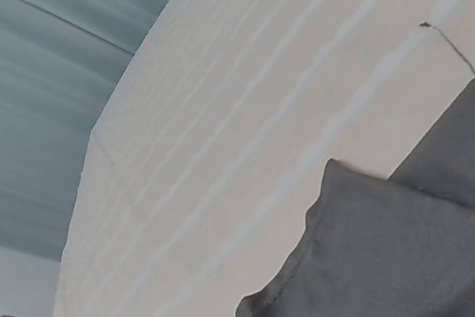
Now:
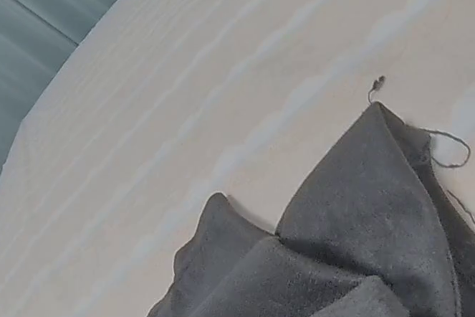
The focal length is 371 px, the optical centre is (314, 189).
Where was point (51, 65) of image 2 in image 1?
[108, 76]
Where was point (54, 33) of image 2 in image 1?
[106, 45]
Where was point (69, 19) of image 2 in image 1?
[118, 30]
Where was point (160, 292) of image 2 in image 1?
[292, 243]
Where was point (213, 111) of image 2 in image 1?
[307, 90]
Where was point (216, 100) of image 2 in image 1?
[308, 81]
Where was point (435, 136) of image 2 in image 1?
out of view
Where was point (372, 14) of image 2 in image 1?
out of view
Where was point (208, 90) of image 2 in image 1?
[298, 74]
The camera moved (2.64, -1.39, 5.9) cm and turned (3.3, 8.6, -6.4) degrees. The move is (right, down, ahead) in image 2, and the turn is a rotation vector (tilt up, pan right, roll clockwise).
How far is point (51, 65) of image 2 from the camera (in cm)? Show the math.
Same point in image 1: (108, 76)
Lens distortion: too large to triangulate
Estimated depth ≈ 132.5 cm
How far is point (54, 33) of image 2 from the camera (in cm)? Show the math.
Same point in image 1: (106, 45)
Lens distortion: too large to triangulate
Estimated depth ≈ 124.5 cm
